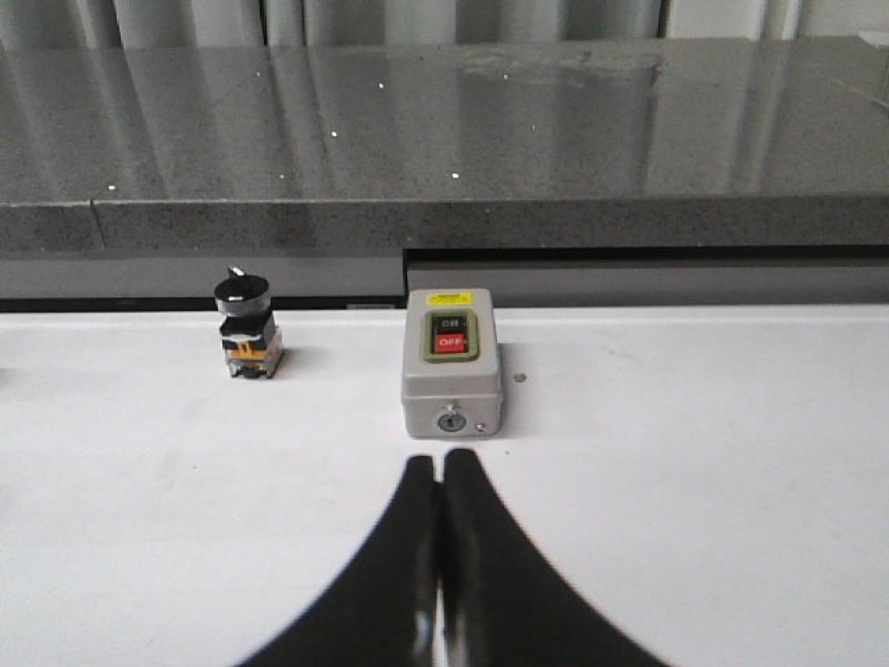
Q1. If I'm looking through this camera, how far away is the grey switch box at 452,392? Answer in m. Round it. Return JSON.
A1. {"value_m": 0.39}

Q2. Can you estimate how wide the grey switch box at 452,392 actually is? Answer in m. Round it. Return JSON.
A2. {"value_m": 0.06}

